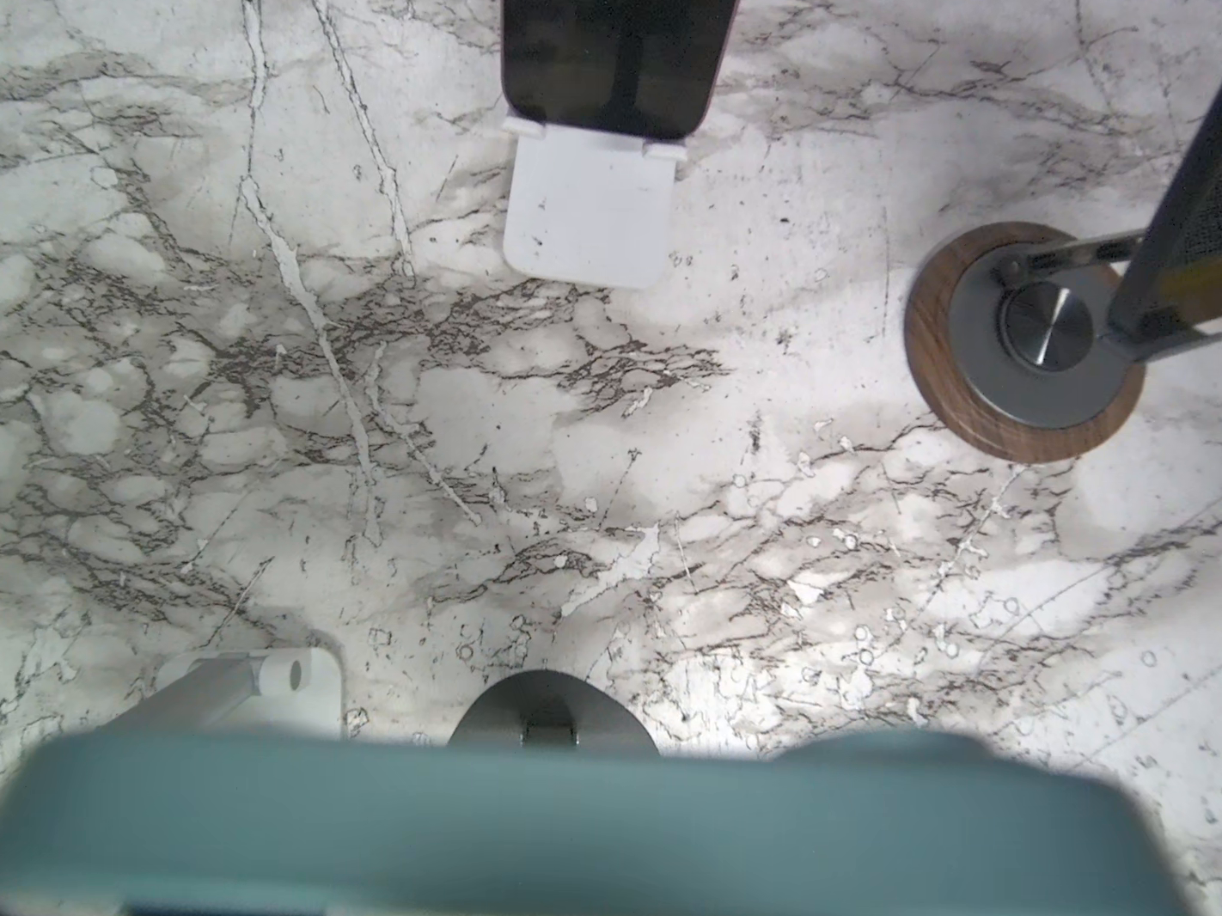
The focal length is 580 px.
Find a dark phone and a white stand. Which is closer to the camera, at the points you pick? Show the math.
Dark phone: pixel (614, 7), depth ≈ 17.4 cm
White stand: pixel (591, 192), depth ≈ 23.6 cm
Depths: 17.4 < 23.6
Closer: dark phone
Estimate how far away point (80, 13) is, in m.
0.26
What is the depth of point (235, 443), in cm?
22.8
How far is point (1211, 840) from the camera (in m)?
0.21
